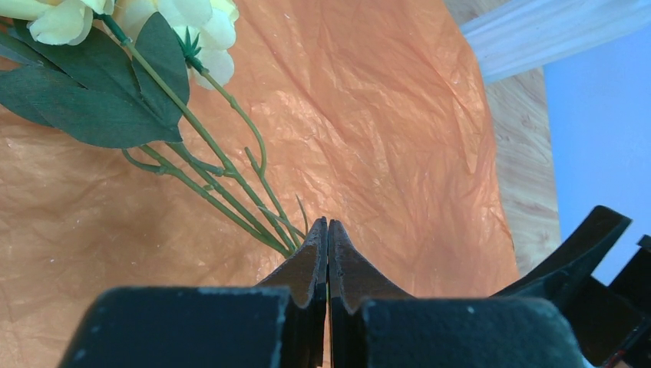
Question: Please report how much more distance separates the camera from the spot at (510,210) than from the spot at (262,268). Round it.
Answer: 31 cm

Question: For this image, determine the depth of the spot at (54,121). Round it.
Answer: 13 cm

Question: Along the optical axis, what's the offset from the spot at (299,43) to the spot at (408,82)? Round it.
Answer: 8 cm

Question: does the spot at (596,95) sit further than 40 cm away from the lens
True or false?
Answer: true

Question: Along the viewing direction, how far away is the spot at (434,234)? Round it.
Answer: 37 cm

